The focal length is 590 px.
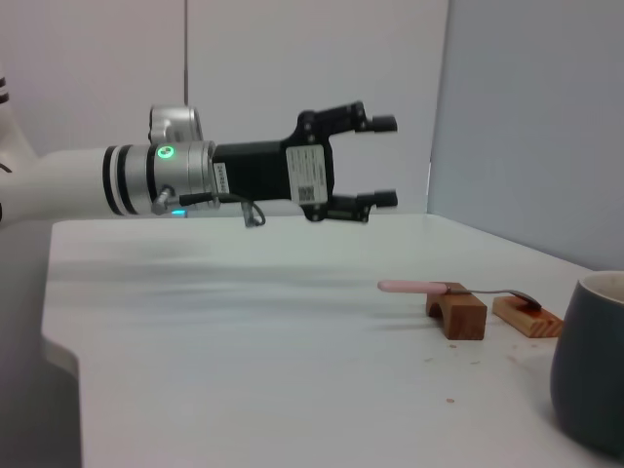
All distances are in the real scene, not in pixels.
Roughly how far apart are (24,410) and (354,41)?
27.90 inches

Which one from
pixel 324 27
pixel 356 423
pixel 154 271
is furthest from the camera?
pixel 324 27

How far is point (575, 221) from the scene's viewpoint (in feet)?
2.438

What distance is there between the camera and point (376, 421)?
341 millimetres

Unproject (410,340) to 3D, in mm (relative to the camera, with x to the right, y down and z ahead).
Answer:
(72, 83, 463)

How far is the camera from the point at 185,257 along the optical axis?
0.650 m

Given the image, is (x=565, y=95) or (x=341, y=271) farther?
(x=565, y=95)

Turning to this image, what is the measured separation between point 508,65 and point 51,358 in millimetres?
692

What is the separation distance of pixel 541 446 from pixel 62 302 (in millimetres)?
379

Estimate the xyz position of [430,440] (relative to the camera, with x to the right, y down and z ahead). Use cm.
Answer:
(6.1, 11.3, 32.6)

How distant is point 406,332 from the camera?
479 mm

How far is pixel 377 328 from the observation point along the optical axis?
0.484m

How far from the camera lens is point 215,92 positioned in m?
0.835

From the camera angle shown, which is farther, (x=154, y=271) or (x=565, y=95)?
(x=565, y=95)

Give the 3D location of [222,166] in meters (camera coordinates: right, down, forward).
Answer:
(-0.081, -0.059, 0.500)

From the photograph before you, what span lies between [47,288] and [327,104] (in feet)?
1.678

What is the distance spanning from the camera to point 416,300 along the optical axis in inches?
21.97

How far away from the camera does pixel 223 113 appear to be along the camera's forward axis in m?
0.846

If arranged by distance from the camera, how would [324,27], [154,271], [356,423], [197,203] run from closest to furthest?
[356,423]
[197,203]
[154,271]
[324,27]

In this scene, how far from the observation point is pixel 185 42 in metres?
0.805

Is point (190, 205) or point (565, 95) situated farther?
point (565, 95)

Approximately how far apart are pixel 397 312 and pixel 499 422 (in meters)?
0.183

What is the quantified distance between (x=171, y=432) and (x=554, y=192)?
61.6 cm
